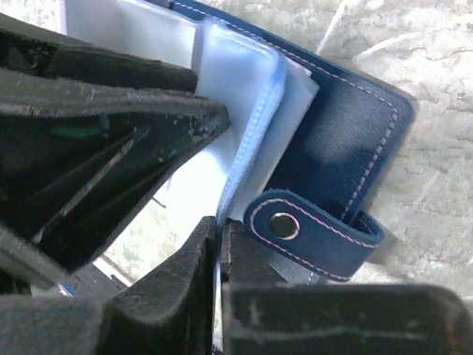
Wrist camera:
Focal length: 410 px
Distance from the claw tips to the card holder at (305, 219) is estimated at 34 mm.
